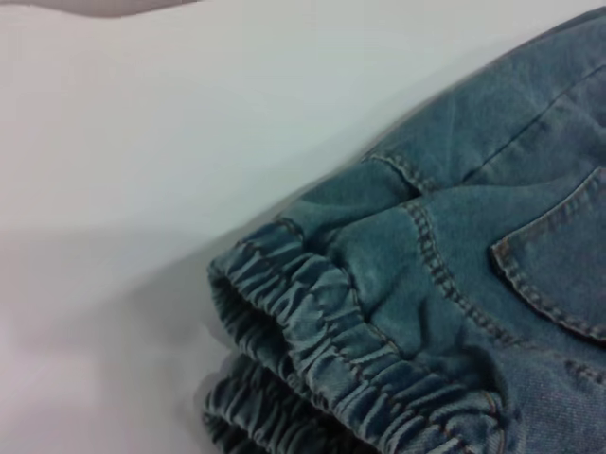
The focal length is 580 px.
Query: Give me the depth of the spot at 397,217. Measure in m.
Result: ~0.262 m.
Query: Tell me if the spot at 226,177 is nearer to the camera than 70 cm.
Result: Yes.
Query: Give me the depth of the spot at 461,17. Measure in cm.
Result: ~38.1 cm.
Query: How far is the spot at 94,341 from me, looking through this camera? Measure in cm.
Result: ~24.0 cm.
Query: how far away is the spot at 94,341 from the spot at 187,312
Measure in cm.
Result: ~3.9 cm.
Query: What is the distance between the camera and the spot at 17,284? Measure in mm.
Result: ~242 mm.
